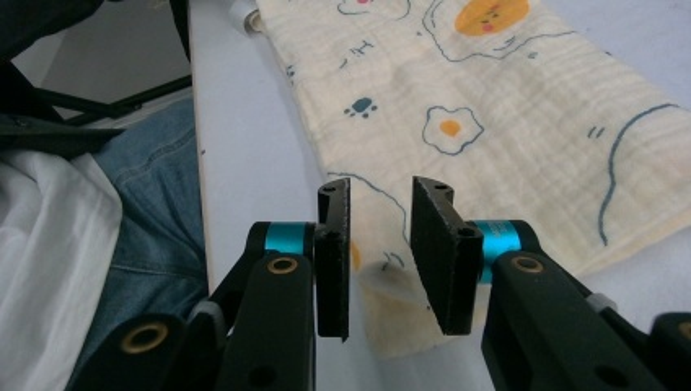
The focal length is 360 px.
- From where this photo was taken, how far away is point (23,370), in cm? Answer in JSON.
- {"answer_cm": 21.1}
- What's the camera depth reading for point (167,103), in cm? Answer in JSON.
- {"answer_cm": 136.3}
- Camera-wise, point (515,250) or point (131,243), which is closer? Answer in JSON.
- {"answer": "point (515,250)"}
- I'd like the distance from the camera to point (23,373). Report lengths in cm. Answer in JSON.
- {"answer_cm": 21.1}
